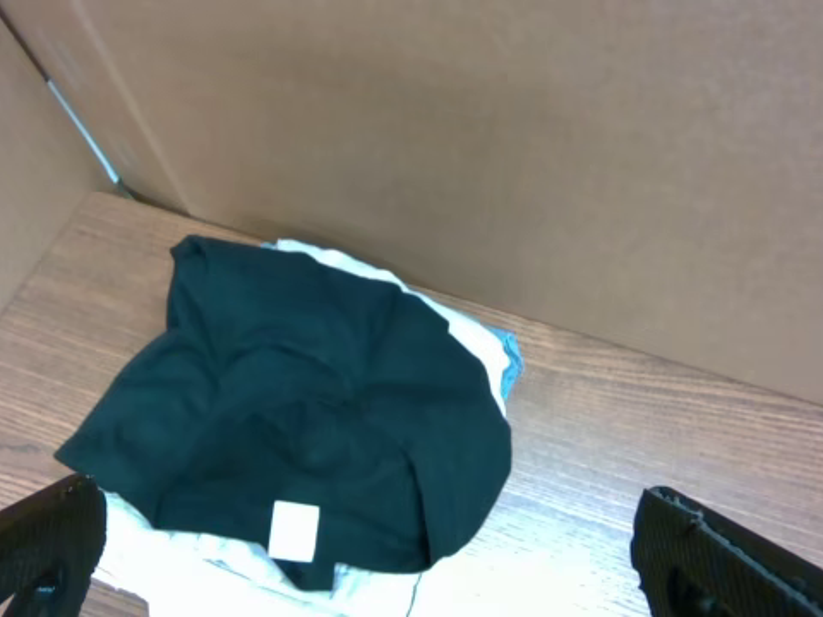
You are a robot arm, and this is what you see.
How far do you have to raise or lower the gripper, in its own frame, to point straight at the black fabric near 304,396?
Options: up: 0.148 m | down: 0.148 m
down: 0.148 m
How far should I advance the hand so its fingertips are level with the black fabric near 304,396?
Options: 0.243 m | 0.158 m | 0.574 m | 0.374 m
0.243 m
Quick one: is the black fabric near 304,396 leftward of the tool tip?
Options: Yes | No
Yes
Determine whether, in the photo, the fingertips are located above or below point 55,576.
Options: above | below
above
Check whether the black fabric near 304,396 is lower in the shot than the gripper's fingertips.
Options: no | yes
no
